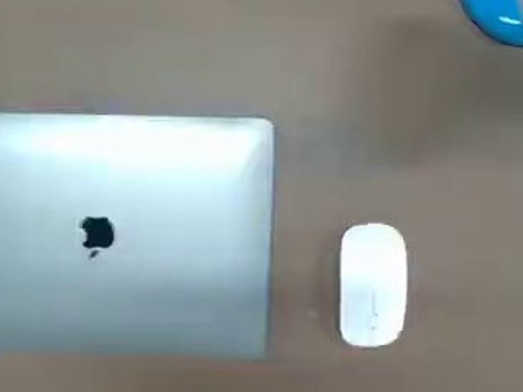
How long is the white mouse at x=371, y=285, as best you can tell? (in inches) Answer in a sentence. In real life, the white mouse at x=371, y=285 is about 4.4 inches long.
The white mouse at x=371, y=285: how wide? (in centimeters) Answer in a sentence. For the white mouse at x=371, y=285, the width is 6.1 centimeters.
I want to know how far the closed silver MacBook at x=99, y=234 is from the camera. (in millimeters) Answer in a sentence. The distance between the lens and the closed silver MacBook at x=99, y=234 is 558 millimeters.
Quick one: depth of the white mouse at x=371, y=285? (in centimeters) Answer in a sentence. From where the picture was taken, the white mouse at x=371, y=285 is about 55.8 centimeters away.
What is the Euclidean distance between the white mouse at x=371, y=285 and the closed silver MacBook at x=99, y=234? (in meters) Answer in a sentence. As the crow flies, the white mouse at x=371, y=285 to the closed silver MacBook at x=99, y=234 is 0.246 meters.
